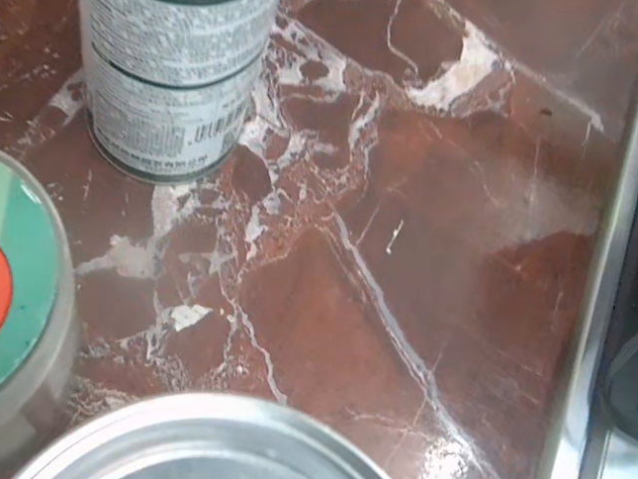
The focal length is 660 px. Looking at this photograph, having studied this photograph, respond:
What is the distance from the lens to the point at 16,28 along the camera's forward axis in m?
0.297

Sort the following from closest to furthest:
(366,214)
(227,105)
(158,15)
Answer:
(158,15)
(227,105)
(366,214)

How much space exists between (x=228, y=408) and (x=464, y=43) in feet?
1.003

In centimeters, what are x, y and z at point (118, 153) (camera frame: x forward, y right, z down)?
(27.4, -8.7, -3.5)

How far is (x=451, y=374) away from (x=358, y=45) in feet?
0.521

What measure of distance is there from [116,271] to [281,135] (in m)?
0.100

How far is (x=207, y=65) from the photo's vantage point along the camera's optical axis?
0.725 feet

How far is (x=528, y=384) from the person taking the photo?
0.305 meters

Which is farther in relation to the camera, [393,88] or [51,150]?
[393,88]

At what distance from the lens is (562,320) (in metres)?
0.321

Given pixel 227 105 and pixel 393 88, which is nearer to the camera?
pixel 227 105

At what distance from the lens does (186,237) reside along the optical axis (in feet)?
0.933

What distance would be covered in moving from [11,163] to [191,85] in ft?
0.227

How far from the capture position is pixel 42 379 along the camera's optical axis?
0.584ft

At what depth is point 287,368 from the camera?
0.277 meters

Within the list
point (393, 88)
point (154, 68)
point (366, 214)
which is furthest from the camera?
point (393, 88)

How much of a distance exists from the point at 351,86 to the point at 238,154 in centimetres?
7.1

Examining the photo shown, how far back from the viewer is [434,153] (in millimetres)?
335

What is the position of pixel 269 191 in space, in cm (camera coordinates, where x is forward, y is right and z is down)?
(30.4, -2.5, -2.1)

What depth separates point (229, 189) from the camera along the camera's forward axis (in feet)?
0.980

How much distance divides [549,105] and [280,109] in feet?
0.469

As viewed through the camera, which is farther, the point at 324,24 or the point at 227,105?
the point at 324,24

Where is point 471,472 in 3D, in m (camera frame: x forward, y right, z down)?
(0.284, 0.056, 0.084)
